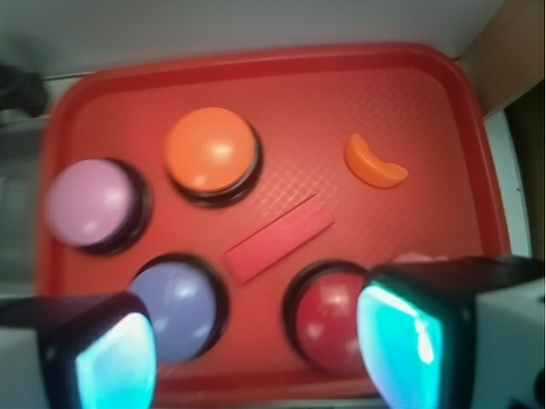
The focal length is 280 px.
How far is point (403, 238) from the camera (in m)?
0.246
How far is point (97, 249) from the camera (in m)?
0.227
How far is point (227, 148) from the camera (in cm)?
22.4
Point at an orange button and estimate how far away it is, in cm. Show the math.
Pixel: (211, 151)
Opposite edges: (178, 184), (243, 119)
Apparent size = √((243 − 178)² + (184 − 119)²) = 92 px
Physical size ≈ 7.5 cm
Depth = focal length × physical size ÷ apparent size = 280 × 7.5 ÷ 92 = 22.8 cm
